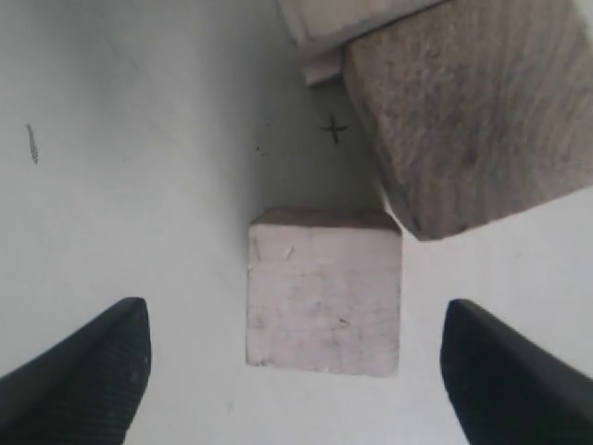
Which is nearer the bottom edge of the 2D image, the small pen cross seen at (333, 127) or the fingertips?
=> the fingertips
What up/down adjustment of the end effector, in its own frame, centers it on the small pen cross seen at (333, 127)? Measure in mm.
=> 44 mm up
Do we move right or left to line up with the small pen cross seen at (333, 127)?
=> right
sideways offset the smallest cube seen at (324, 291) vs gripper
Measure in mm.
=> 6 mm to the right
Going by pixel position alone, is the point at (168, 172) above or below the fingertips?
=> above
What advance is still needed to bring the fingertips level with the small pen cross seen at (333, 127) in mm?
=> approx. 52 mm
